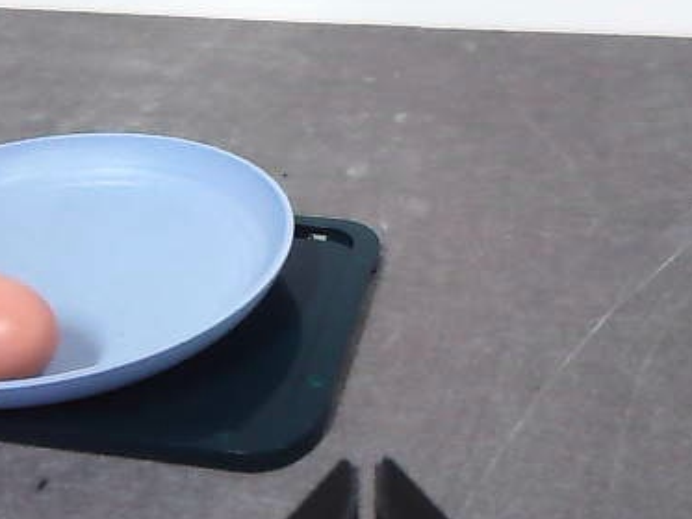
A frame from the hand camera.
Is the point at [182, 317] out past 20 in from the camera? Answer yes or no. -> no
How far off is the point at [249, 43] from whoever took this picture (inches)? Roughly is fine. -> 26 in.
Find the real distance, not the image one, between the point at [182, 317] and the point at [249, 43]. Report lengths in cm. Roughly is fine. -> That's roughly 38 cm.
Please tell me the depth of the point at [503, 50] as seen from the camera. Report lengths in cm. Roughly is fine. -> Approximately 65 cm.
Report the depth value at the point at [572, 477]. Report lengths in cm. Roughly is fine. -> Its depth is about 28 cm.
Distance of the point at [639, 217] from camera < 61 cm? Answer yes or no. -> yes
